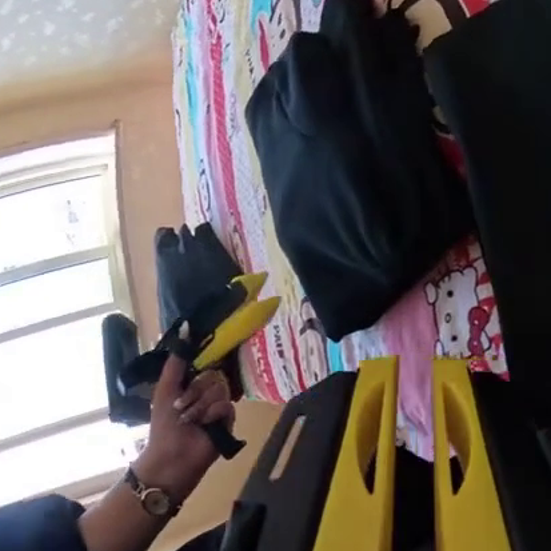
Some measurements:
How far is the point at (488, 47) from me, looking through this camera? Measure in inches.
7.8 inches
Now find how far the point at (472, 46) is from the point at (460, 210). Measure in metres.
0.121 metres
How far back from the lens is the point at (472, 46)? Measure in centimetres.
20.9 centimetres
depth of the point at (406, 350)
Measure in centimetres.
32.7 centimetres
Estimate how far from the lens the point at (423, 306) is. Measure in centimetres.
30.6 centimetres
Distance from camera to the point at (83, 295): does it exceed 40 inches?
yes
